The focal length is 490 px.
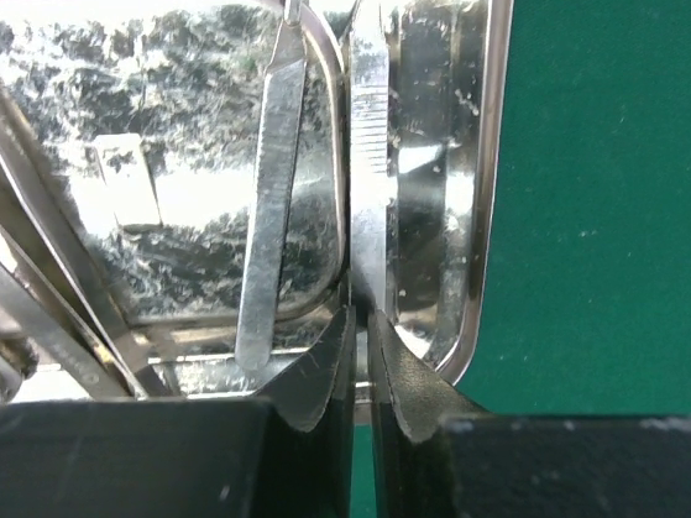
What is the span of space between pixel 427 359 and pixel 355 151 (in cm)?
7.3

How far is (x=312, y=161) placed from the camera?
127mm

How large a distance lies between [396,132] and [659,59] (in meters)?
0.07

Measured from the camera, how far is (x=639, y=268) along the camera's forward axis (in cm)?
14.9

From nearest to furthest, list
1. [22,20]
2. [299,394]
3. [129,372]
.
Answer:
[299,394] → [22,20] → [129,372]

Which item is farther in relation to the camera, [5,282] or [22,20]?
[5,282]

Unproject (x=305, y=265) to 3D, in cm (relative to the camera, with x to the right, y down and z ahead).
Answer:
(-1.1, 0.2, 14.2)

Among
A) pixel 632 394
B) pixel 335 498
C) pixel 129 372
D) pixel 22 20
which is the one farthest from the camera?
pixel 632 394

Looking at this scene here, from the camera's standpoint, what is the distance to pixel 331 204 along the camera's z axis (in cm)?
13.3

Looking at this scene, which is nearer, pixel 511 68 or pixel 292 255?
pixel 511 68

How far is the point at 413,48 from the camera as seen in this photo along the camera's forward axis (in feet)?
0.38

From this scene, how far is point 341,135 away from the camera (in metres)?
0.12

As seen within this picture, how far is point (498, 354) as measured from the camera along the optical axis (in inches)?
6.35

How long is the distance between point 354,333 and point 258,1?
3.16 inches

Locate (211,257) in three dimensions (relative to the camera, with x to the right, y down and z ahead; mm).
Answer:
(-37, 0, 139)

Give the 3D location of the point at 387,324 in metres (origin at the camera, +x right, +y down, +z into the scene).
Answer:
(0.011, 0.017, 0.125)

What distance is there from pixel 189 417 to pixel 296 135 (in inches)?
3.91

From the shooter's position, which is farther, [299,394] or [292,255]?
[292,255]

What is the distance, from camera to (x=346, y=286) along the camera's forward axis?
146mm

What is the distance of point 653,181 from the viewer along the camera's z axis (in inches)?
5.32

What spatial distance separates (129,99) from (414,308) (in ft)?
0.32

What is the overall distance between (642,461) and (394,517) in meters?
0.04

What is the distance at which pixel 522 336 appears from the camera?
0.16 metres
